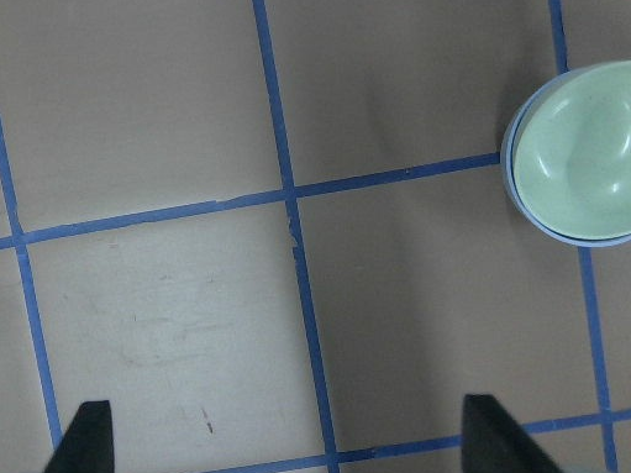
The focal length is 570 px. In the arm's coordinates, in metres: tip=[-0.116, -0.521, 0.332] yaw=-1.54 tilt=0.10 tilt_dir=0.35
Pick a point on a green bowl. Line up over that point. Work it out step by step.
Green bowl: pixel (572, 146)
Going straight down, the gripper lands at: (269, 263)
Error right in the image ~ 0.228 m
Error up in the image ~ 0.090 m
Image right, in the arm's axes = (cos(yaw), sin(yaw)) = (cos(-1.54), sin(-1.54)) = (0.031, -1.000)
Image up, in the arm's axes = (-sin(yaw), cos(yaw)) = (1.000, 0.031)
Move = error right * image right + error up * image up = 0.228 * (0.031, -1.000) + 0.090 * (1.000, 0.031) = (0.097, -0.225) m
Target = tip + move = (-0.116, -0.521) + (0.097, -0.225) = (-0.019, -0.746) m
Distance to move = sqrt(0.097**2 + (-0.225)**2) = 0.245 m
Lined up before moving (within 0.02 m)? 0.245 >= 0.02, so no
